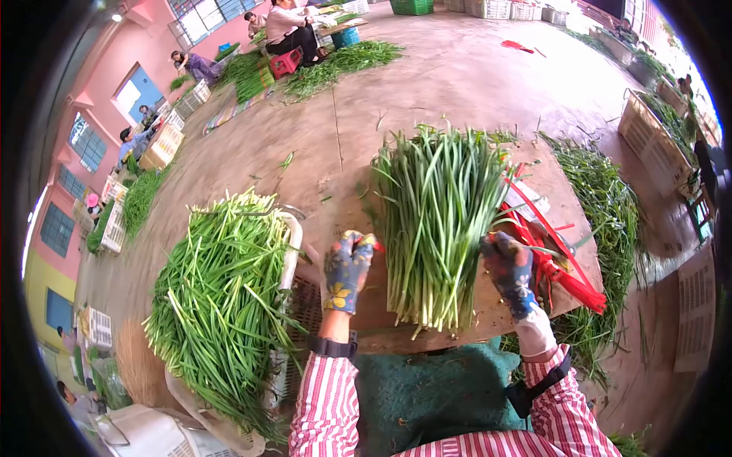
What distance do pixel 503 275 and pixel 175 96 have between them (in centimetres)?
371.7

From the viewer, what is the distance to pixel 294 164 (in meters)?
1.128

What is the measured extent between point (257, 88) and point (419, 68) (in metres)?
1.385

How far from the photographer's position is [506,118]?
1026 mm

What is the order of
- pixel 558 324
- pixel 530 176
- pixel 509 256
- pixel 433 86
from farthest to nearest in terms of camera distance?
pixel 433 86 > pixel 558 324 > pixel 530 176 > pixel 509 256

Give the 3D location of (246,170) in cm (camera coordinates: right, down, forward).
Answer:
(-79.1, -36.7, 122.7)

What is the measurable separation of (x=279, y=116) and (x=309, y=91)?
0.979 ft

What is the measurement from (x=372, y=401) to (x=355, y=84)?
1702 millimetres

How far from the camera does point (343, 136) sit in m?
1.169

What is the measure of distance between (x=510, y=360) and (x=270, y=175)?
126.4 centimetres

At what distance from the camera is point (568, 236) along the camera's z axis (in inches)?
15.37

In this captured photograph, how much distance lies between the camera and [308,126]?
1.261 metres

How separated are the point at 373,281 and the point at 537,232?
0.350 m

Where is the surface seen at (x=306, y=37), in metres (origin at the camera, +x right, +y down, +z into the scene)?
(-0.625, -1.711, 1.480)

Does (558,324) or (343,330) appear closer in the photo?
(343,330)

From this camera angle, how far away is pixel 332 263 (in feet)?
1.095

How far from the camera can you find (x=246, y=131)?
56.51 inches

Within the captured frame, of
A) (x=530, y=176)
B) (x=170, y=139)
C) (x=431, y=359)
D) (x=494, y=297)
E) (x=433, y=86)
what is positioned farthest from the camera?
(x=170, y=139)

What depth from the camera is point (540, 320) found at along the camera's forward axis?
25.9cm

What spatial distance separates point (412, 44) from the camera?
164.7 centimetres

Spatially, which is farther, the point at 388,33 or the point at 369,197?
the point at 388,33

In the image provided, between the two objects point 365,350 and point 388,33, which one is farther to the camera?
point 388,33

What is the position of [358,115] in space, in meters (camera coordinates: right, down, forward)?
(-0.105, -0.665, 1.228)
